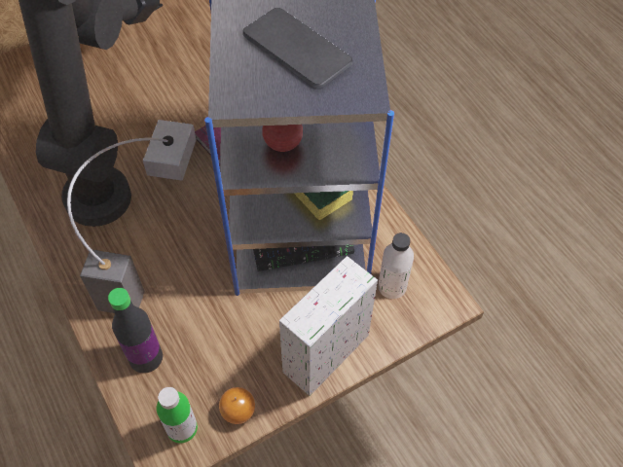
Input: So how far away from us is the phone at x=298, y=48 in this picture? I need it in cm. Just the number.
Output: 105.5
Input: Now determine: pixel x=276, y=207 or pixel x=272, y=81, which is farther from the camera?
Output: pixel x=276, y=207
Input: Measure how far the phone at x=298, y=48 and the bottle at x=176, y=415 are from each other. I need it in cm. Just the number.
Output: 58.3
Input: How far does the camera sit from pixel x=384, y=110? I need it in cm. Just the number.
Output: 100.5
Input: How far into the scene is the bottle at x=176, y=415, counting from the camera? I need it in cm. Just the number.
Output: 116.2
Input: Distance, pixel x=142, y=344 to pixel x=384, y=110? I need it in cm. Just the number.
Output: 55.8
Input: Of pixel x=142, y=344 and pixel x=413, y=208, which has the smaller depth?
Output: pixel x=142, y=344
